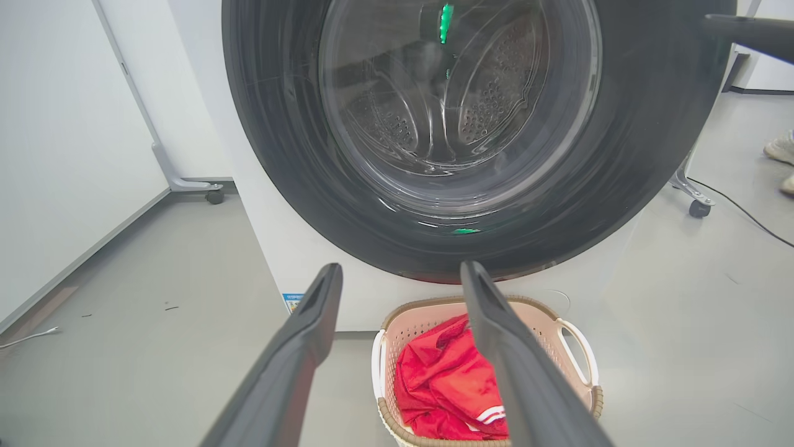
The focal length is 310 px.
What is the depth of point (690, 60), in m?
0.234
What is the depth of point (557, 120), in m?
0.355
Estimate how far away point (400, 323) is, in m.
0.474
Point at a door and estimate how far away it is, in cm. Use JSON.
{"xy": [280, 154], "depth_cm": 35.8}
